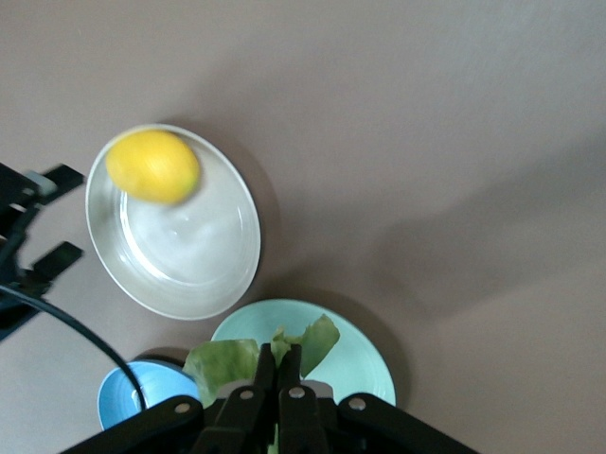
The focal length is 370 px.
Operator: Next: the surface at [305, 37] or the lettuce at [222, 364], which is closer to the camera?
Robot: lettuce at [222, 364]
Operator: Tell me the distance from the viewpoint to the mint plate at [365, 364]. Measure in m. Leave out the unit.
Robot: 0.344
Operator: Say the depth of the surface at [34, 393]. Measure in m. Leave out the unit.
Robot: 0.538
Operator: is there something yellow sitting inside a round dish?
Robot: yes, a yellow lemon is resting in a round dish.
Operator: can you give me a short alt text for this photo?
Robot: gripper above dishes with a lemon and leafy greens
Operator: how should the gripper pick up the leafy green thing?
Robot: pinch it gently so it doesn't tear
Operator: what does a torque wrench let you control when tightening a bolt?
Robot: how much turning force is applied
